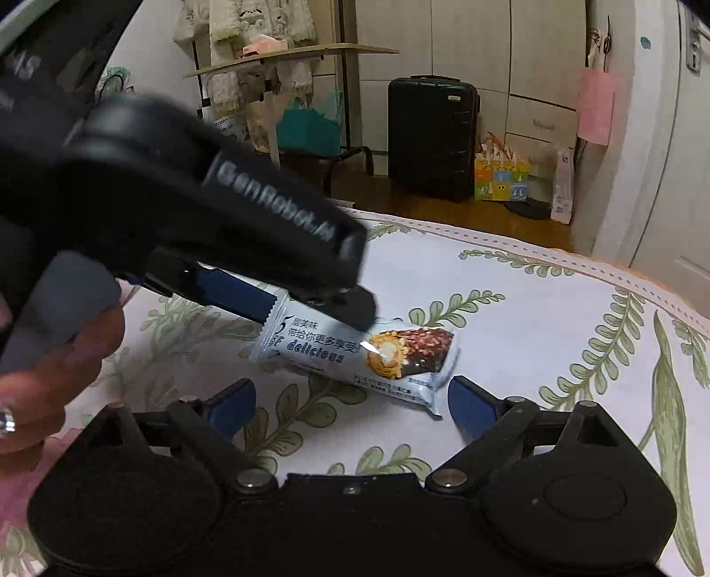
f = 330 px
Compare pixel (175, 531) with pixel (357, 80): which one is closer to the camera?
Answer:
pixel (175, 531)
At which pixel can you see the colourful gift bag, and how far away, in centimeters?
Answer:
(502, 178), 128 cm
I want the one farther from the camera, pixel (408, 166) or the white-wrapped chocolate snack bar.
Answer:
pixel (408, 166)
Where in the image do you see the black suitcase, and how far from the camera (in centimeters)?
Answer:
(433, 138), 119 cm
